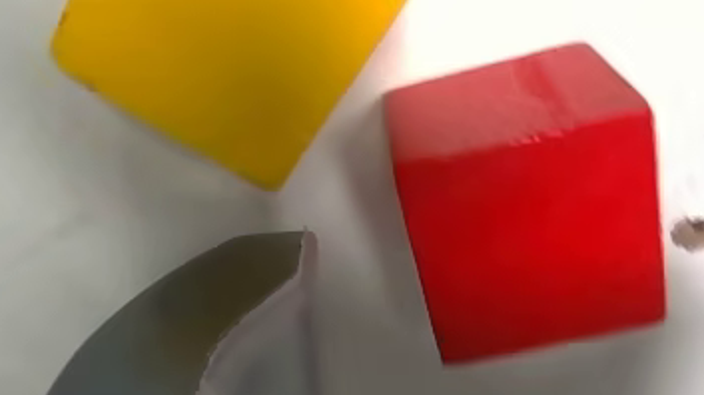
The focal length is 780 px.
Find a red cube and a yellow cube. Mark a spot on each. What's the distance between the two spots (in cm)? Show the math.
Red cube: at (527, 202), depth ≈ 12.0 cm
Yellow cube: at (234, 4), depth ≈ 10.8 cm
Gap in the image plane ≈ 5.1 cm
Depth gap = 12.0 − 10.8 = 1.2 cm
Distance = √(gap in the image plane² + depth gap²) = √(5.1² + 1.2²) = 5.2 cm
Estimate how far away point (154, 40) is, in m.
0.111
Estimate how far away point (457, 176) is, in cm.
11.9
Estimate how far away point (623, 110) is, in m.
0.115
